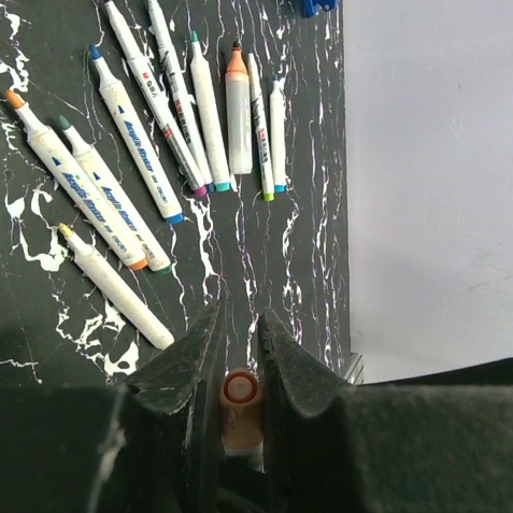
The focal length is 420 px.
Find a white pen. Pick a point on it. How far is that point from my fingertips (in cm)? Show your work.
Where the fingertips would meet: pixel (242, 314), depth ≈ 14.9 cm
White pen: pixel (51, 150), depth ≈ 19.3 cm
Ahead = object depth - fingertip depth = 19.3 - 14.9 = 4.4 cm
Right of the fingertips ≈ -8.8 cm
Down from the fingertips ≈ -7.0 cm
Total distance = √(ahead² + right² + down²) = √(4.4² + (-8.8)² + (-7.0)²) = 12.1 cm
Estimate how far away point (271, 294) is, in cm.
43.3
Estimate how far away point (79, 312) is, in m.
0.22
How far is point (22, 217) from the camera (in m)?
0.19
